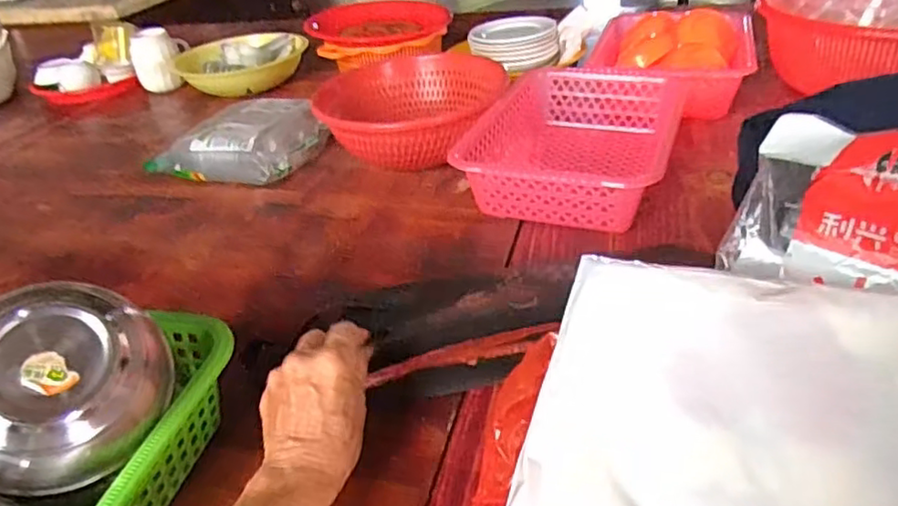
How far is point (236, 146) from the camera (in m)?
0.865
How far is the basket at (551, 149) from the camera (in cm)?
75.0
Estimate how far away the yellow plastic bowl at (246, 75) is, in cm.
124.8
